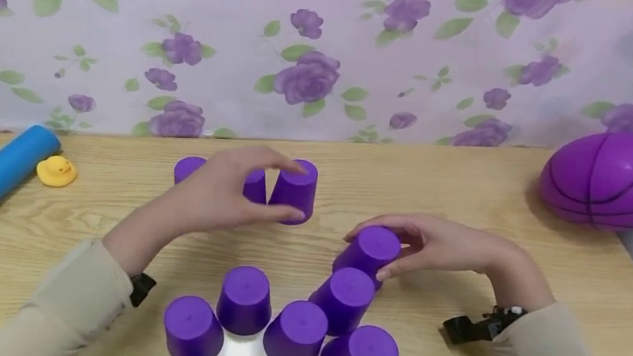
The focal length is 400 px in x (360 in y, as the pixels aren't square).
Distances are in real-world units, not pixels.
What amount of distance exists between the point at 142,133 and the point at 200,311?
0.349m

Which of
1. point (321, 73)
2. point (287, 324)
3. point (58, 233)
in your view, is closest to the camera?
point (287, 324)

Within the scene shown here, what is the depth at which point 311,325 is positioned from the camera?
1.150ft

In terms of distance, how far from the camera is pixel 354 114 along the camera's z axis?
1.957ft

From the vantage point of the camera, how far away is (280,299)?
45.5cm

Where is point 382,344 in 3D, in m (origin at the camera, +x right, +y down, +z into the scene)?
(0.056, 0.162, 0.355)

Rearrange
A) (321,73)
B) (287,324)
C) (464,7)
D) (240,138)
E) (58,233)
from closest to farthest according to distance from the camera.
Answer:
(287,324) → (58,233) → (464,7) → (321,73) → (240,138)

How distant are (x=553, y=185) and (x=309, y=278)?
338 millimetres

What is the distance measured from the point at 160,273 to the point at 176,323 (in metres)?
0.134

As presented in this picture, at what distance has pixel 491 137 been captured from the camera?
26.73 inches

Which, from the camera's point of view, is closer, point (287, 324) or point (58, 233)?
point (287, 324)

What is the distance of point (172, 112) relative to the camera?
54.8 cm

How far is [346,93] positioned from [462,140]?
0.724 feet

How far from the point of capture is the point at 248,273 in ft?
1.197

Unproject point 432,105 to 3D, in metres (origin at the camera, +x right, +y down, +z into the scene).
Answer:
(0.158, -0.112, 0.605)

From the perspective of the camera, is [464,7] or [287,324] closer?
[287,324]

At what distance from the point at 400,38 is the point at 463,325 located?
0.366 metres

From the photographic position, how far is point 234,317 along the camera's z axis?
388 millimetres

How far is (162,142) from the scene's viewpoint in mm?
572

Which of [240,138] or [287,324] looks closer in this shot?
[287,324]

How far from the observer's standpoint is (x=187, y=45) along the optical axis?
18.65 inches

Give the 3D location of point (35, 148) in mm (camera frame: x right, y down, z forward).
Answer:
(-379, -47, 482)

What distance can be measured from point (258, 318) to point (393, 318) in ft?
0.533
